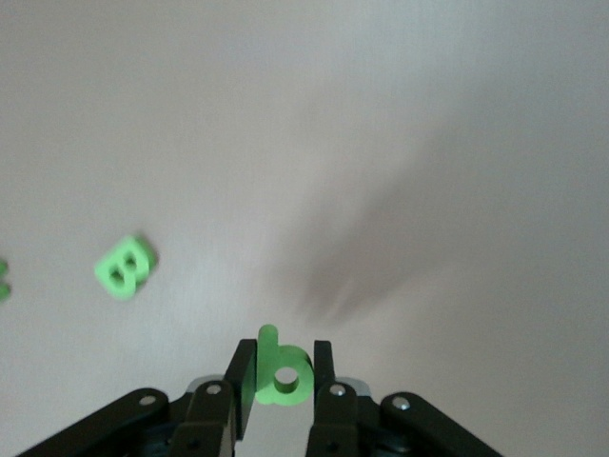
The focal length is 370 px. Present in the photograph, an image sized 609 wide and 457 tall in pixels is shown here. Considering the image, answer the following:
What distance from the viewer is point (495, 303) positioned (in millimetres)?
196

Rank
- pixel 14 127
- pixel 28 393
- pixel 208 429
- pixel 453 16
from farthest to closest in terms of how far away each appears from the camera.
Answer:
pixel 28 393
pixel 14 127
pixel 453 16
pixel 208 429

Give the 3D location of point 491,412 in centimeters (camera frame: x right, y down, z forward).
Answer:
(10.3, 10.1, 20.5)

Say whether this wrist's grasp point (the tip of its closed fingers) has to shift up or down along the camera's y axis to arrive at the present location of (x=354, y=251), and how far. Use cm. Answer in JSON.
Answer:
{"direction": "up", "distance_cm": 5.2}

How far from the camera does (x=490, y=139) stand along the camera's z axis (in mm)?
184

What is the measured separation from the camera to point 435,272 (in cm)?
19.6

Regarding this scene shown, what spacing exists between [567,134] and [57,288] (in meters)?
0.287

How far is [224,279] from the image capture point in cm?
20.4

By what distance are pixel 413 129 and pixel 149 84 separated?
139mm

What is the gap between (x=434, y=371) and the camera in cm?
20.4

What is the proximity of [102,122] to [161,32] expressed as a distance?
5.6 cm

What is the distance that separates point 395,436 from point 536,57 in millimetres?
183

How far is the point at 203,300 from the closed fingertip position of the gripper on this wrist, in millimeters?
69

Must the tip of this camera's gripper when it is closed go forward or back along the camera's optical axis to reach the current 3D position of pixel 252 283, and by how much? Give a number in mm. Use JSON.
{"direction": "forward", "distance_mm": 39}

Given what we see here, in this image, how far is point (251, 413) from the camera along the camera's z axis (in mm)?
215

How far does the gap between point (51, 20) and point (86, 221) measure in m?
0.105

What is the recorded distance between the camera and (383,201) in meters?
0.192

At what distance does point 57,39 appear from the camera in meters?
0.192

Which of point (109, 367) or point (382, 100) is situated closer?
point (382, 100)

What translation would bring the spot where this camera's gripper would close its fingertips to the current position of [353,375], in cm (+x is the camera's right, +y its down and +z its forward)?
(3.6, 1.8, 4.3)

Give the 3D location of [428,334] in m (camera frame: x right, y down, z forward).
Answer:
(0.066, 0.056, 0.201)

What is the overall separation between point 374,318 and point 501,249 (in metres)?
0.076

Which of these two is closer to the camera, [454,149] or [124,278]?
[454,149]

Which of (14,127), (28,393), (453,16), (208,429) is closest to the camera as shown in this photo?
(208,429)

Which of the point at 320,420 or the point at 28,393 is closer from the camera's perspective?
the point at 320,420

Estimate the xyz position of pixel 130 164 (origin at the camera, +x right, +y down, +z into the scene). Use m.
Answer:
(-0.096, -0.037, 0.199)

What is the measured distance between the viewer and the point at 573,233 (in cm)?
18.8
